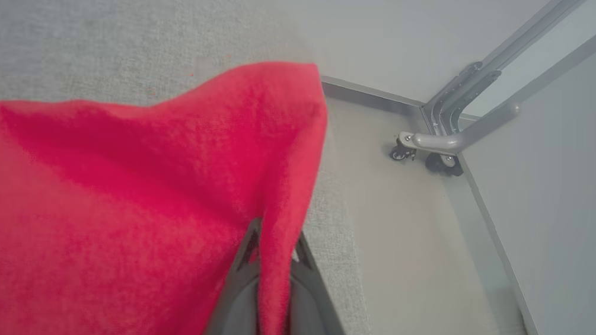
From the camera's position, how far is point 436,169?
32.75 inches

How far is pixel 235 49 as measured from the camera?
0.216 meters

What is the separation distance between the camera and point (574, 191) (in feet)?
1.761

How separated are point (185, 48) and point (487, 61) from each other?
787 mm

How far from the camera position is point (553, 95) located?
61.3 cm

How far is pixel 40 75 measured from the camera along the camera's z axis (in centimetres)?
13.4

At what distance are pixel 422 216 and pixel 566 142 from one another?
0.293m

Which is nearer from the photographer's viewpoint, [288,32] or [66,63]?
[66,63]

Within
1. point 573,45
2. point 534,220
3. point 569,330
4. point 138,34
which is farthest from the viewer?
point 573,45

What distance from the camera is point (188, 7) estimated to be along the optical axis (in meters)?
0.217

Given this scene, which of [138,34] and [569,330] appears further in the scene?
[569,330]

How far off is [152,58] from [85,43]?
0.035 metres

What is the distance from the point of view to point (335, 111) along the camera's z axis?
2.557 feet

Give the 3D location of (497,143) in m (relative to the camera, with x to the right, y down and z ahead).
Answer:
(0.437, -0.050, 0.691)

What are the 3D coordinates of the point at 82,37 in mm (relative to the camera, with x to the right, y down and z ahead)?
(-119, -72, 157)

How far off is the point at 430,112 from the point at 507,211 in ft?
1.142

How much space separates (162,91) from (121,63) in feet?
0.086

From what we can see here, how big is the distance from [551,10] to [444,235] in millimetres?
508

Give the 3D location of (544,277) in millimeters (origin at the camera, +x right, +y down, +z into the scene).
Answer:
(441, 198, 537)

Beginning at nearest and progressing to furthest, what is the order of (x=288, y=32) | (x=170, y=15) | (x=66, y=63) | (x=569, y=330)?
1. (x=66, y=63)
2. (x=170, y=15)
3. (x=288, y=32)
4. (x=569, y=330)

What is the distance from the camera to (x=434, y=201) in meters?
0.769

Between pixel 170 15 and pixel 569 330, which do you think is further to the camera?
pixel 569 330

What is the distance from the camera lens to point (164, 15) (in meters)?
0.198
